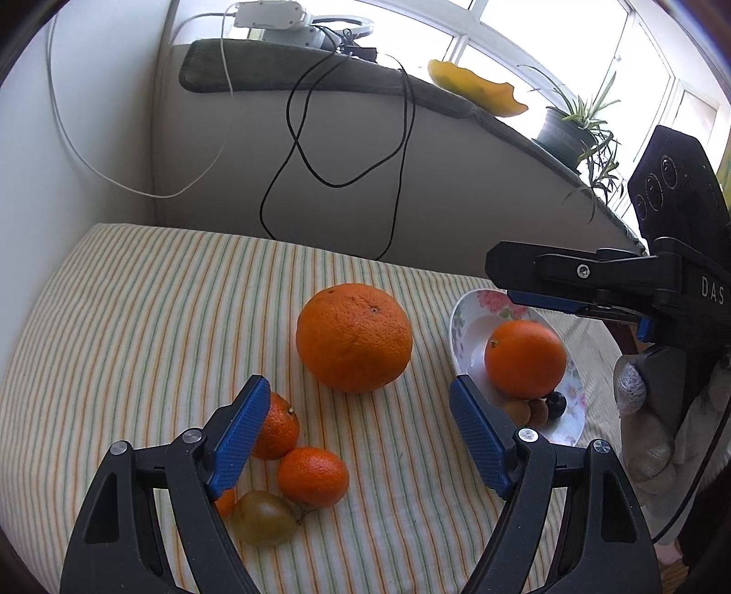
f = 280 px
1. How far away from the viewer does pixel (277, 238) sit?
Around 44.6 cm.
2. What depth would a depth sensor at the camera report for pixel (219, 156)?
Around 32.5 cm.
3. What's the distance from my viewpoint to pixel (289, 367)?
The depth is 17.8 cm.
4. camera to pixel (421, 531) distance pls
Roughly 12.5 cm from the viewpoint.
